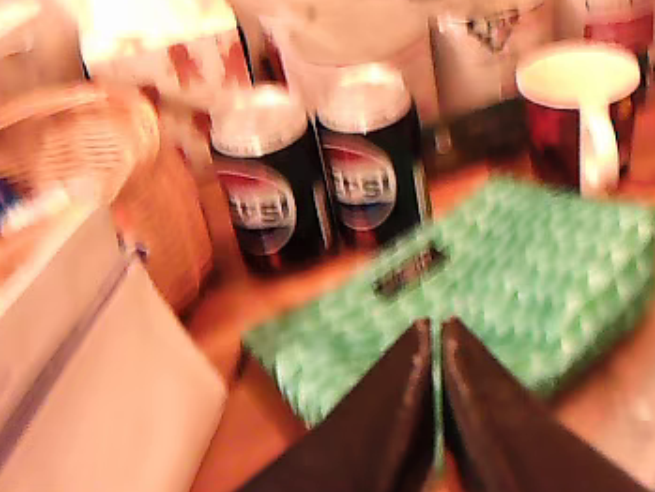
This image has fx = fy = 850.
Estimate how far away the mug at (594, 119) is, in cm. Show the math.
Actual size ≈ 7.1 cm
Opposite edges: (526, 110), (632, 125)
Size in the image = √((632 - 526)² + (125 - 110)²) = 107 px
Depth = focal length × actual size / size in the image = 850 × 7.1 / 107 = 56.4 cm
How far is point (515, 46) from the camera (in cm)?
60.4
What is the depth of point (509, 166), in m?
0.64
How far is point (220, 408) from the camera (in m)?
0.46
